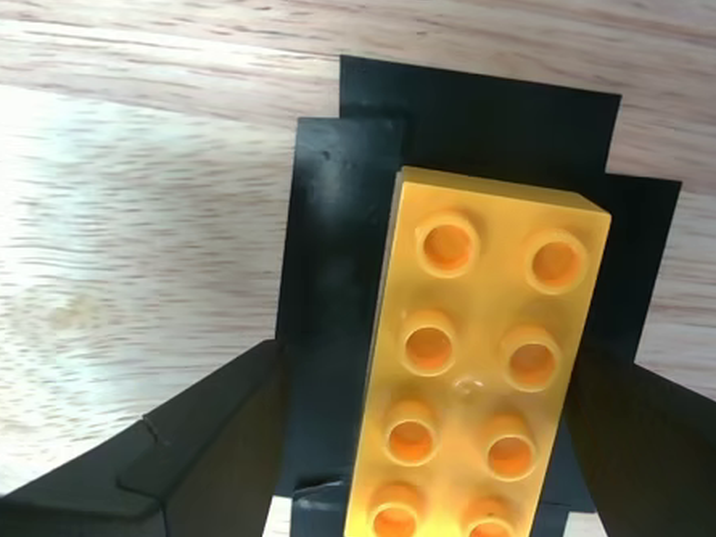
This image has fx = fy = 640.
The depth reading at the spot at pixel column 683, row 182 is 4.6 in.
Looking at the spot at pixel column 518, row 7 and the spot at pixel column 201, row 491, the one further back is the spot at pixel column 518, row 7.
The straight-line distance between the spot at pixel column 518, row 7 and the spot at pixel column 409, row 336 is 2.4 in.
